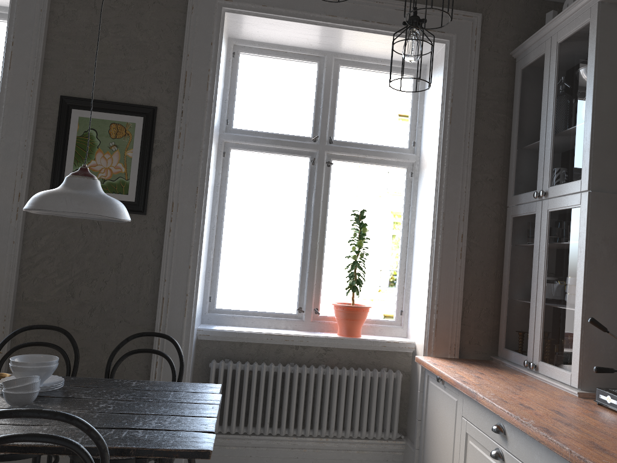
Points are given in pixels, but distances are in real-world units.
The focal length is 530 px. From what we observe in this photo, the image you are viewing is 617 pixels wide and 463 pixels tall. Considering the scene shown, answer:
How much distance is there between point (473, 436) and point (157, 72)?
8.32 ft

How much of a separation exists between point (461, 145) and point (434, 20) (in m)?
0.78

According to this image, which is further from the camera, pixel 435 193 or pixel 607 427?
pixel 435 193

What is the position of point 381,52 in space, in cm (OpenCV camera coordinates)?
(33, -118, 352)

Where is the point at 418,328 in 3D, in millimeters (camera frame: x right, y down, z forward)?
(541, 602, 3325)

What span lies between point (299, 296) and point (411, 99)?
1.54 m

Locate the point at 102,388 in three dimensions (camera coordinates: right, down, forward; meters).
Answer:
(-1.00, 0.69, 2.34)

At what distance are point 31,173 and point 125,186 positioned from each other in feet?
1.64

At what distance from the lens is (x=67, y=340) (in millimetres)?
2912

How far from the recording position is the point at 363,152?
141 inches

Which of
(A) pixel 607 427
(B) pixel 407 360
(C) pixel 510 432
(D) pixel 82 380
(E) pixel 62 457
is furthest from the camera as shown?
(B) pixel 407 360

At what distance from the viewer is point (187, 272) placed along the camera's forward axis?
299 cm

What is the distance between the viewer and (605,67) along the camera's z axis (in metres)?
2.50

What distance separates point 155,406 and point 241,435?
117 centimetres

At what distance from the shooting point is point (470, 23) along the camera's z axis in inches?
130

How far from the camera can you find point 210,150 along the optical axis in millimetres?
3068

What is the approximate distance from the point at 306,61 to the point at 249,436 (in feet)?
7.95

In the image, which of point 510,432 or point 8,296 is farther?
point 8,296

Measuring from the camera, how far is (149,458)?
172 cm

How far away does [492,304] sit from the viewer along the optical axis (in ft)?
10.7

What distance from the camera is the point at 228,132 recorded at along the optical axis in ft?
11.4

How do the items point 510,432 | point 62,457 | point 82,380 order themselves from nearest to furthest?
1. point 510,432
2. point 82,380
3. point 62,457

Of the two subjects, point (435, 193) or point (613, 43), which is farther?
point (435, 193)
